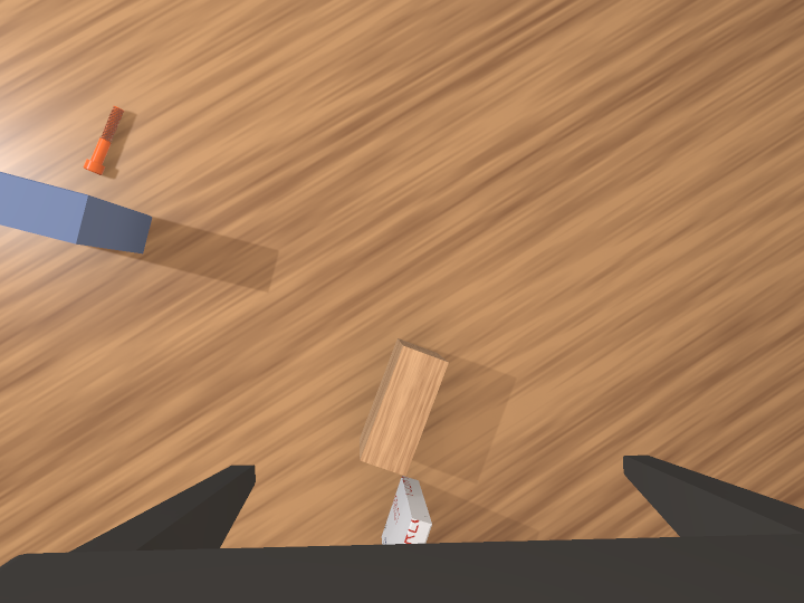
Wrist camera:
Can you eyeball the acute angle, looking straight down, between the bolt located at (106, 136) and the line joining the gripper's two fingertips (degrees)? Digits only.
66
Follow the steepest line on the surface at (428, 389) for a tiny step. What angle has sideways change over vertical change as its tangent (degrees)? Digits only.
90
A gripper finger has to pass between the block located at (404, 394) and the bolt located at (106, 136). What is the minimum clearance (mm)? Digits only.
187
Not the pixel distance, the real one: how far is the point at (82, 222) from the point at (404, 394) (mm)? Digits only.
167
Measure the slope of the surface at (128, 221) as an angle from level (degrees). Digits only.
90
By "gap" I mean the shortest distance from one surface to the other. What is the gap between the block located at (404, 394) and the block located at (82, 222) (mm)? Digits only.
151
